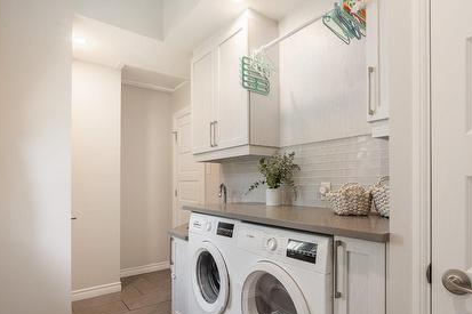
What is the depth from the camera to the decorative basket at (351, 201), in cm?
143.7
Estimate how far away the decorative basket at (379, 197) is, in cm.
135.7
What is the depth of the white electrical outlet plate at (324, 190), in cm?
180.6
